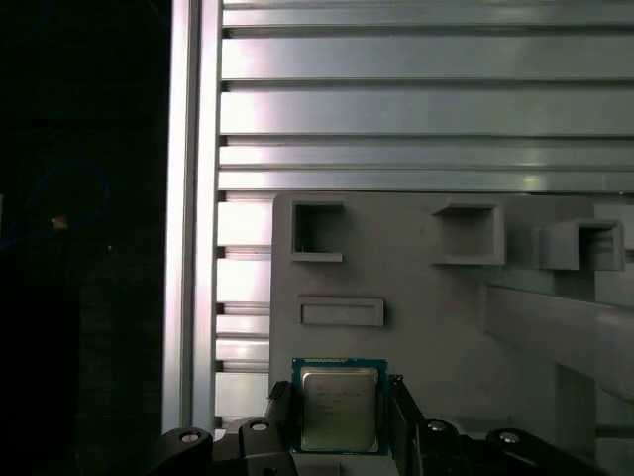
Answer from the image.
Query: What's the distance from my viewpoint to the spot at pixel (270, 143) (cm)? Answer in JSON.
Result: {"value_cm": 28.1}
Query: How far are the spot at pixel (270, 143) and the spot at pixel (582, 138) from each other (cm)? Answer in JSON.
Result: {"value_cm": 22.0}
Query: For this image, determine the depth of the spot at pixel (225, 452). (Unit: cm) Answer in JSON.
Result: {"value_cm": 10.3}
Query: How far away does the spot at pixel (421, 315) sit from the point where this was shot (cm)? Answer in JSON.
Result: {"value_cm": 26.3}
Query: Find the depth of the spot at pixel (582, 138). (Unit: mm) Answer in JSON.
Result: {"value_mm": 271}
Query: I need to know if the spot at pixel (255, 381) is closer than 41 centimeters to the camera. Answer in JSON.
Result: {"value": true}
